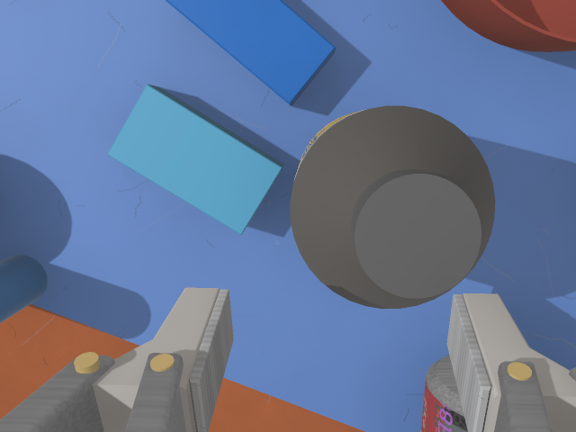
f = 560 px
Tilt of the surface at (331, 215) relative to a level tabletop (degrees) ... 55°
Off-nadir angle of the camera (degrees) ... 10°
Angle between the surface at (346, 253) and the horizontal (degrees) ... 55°
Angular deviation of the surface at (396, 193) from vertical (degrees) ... 90°
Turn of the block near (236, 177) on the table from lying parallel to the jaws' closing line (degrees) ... 31°
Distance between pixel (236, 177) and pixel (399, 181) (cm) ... 12.6 centimeters
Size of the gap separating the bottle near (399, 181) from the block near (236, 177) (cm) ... 0.7 centimeters
